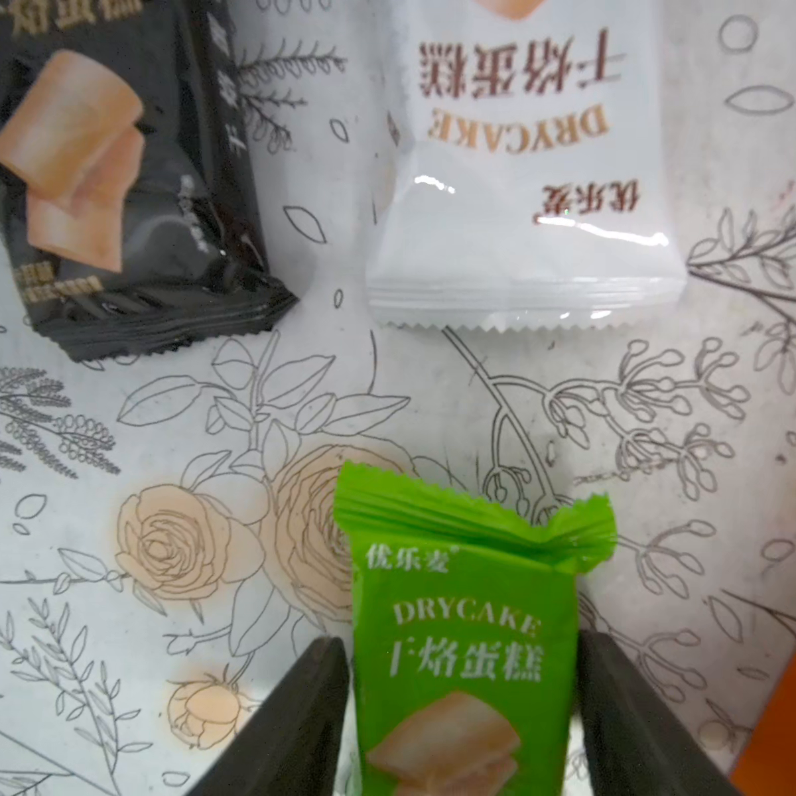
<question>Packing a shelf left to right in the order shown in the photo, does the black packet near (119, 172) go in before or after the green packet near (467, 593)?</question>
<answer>Before.</answer>
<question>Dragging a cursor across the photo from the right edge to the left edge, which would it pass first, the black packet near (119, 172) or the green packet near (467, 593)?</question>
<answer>The green packet.</answer>
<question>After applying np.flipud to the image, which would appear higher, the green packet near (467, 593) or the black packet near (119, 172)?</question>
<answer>The green packet.</answer>
